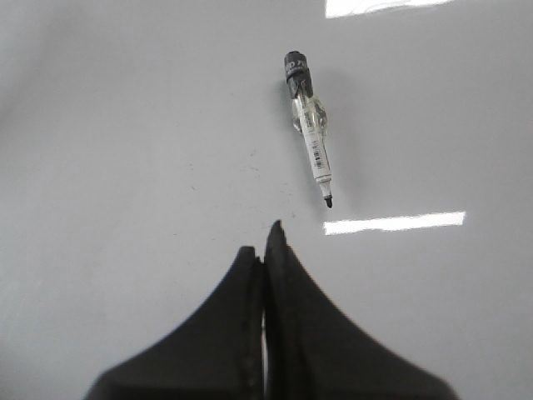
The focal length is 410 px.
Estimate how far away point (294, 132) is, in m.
0.37
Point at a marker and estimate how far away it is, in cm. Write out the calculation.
Location: (310, 120)
Edge pixels: (299, 52), (321, 192)
Apparent size = sqrt((321 - 299)**2 + (192 - 52)**2) = 142 px
Physical size ~ 12.0 cm
Distance = focal length * physical size / apparent size = 410 * 12.0 / 142 = 34.6 cm
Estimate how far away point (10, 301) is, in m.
0.35
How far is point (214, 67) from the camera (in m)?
0.38
